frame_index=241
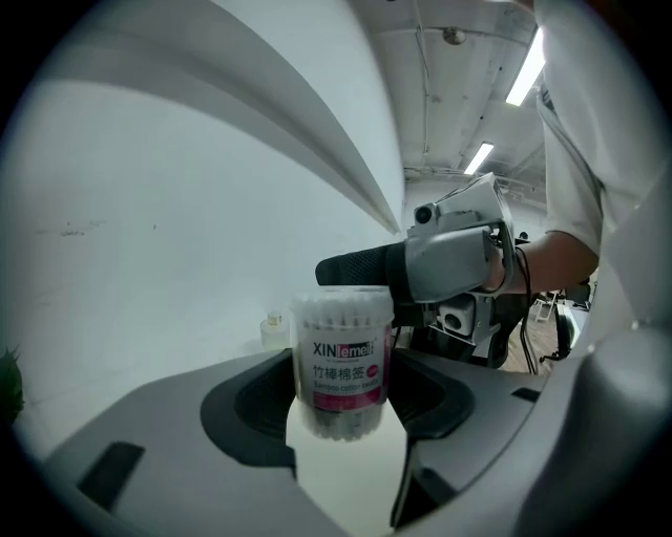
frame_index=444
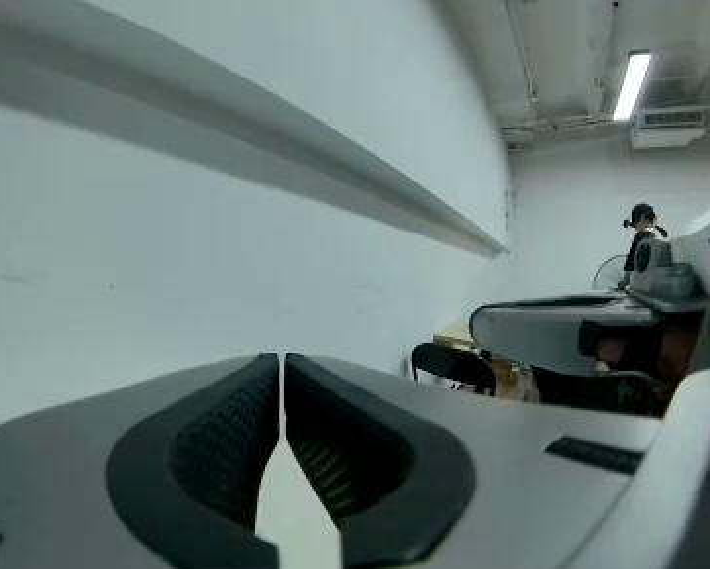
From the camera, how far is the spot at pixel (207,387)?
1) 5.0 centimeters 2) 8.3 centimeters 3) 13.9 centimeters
2

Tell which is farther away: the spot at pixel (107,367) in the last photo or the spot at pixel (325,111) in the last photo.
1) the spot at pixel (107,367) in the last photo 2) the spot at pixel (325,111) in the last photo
2

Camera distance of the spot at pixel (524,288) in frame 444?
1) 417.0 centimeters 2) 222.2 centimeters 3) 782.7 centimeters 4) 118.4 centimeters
1

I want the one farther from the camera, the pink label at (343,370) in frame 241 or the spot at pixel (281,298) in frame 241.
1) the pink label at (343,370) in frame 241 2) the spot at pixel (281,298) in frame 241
2

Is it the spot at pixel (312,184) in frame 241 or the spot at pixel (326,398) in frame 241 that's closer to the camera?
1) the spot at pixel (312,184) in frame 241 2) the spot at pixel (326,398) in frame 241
2

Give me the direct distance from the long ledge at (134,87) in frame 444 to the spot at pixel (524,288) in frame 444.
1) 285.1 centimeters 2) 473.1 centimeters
2

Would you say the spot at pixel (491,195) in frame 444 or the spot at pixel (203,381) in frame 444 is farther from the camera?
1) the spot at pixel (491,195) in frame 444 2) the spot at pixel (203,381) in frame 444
1

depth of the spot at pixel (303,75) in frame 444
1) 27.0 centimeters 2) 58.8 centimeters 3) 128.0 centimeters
2

